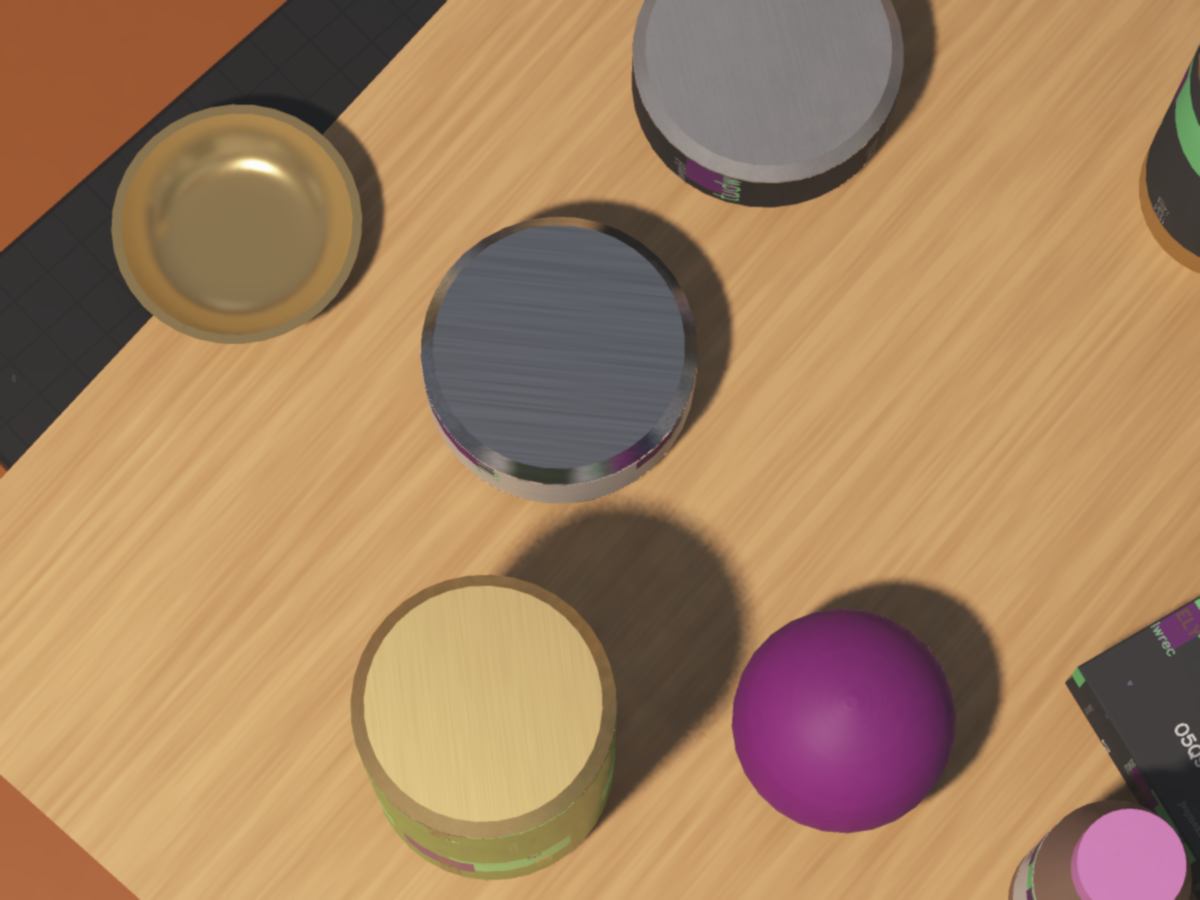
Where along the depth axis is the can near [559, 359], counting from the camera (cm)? The range from the camera to the can near [559, 359] is 107 cm.
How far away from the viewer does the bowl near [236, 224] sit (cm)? From the viewpoint of this photo, the bowl near [236, 224] is 112 cm away.
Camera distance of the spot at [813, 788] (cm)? From the viewpoint of this photo, the spot at [813, 788] is 102 cm away.
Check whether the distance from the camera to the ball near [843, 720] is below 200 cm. Yes.
